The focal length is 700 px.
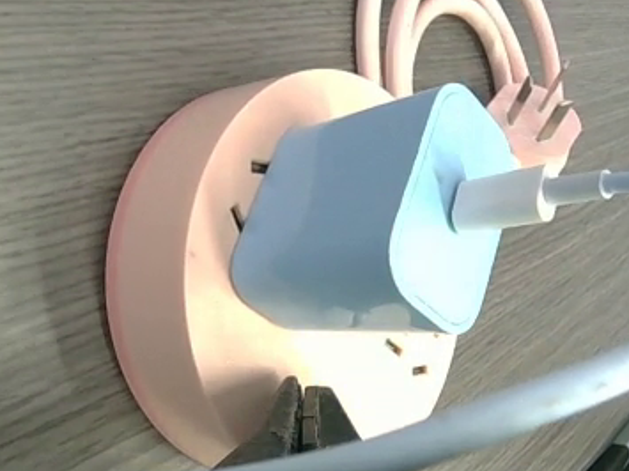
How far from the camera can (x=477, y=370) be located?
0.27 m

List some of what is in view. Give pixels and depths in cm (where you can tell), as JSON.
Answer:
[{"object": "blue plug", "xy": [372, 211], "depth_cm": 11.7}, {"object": "white cable", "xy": [603, 372]}, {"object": "pink socket", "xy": [186, 284], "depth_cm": 13.1}]

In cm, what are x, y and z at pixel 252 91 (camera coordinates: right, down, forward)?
(-1.3, -2.9, 14.8)

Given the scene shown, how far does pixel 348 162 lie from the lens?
12.8cm

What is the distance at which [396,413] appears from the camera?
0.17 meters

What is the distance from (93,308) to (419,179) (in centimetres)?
7.6

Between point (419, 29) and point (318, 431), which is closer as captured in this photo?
point (318, 431)

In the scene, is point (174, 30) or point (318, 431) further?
point (174, 30)

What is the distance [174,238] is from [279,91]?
1.52 inches

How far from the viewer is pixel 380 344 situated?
165 mm

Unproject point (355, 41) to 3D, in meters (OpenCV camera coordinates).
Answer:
(0.012, -0.058, 0.217)

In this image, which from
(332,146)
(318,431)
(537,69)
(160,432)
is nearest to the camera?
(318,431)

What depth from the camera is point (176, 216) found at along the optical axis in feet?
0.44

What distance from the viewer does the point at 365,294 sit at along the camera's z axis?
0.12 m

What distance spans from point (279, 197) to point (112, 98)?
0.05 metres

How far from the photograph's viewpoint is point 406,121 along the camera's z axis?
4.82 inches

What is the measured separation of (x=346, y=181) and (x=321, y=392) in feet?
0.14

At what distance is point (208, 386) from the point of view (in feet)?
0.43
